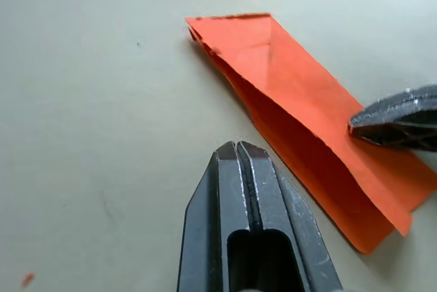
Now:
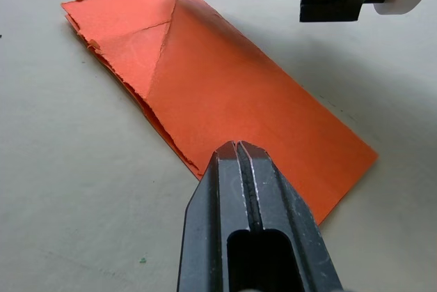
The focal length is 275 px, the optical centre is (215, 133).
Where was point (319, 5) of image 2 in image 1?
moved
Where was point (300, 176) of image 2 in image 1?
[380, 180]
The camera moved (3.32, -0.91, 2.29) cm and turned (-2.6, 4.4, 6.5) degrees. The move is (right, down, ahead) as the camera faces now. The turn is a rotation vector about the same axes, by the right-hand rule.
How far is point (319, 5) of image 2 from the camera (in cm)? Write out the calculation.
Match in image 1: it moved, so can't triangulate
Estimated depth ≈ 12.5 cm
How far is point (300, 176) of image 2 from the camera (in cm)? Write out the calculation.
Match in image 1: (380, 180)
Lens distortion: small
Corrected for the turn = (380, 180) rotated by (2.6, -4.4, -6.5) degrees = (355, 149)
Disparity in x = 355 - 300 = 55 px
Pixels from centre = 355 - 215 = 140 px
Depth = (focal length × move right - pixels from centre × move ahead) / disparity = (275 × 3.32 - 140 × 2.29) / 55 = (913 - 320.6) / 55 = 592.4 / 55 = 10.8 cm
